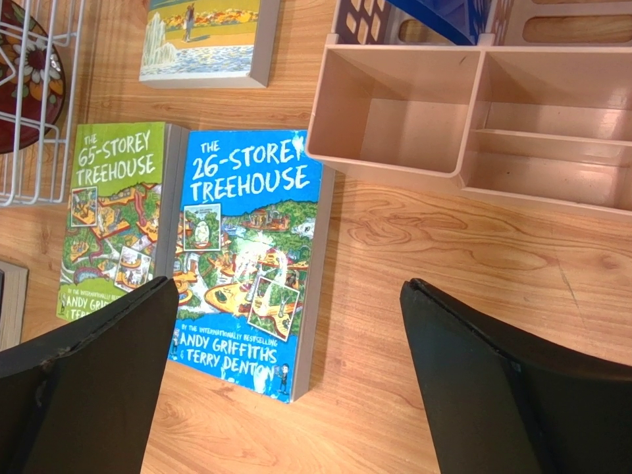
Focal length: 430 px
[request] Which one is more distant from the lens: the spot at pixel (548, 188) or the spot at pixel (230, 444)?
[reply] The spot at pixel (230, 444).
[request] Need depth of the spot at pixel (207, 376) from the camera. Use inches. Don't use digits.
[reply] Fourteen inches.
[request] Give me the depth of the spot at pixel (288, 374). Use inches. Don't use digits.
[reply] Twelve inches.
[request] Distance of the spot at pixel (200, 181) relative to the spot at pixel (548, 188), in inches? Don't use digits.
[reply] Ten inches.
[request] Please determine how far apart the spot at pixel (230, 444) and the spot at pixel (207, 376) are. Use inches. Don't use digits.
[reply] Two inches.
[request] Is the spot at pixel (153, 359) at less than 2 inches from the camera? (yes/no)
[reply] No.
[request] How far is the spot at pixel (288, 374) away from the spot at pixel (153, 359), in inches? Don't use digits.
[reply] Seven inches.
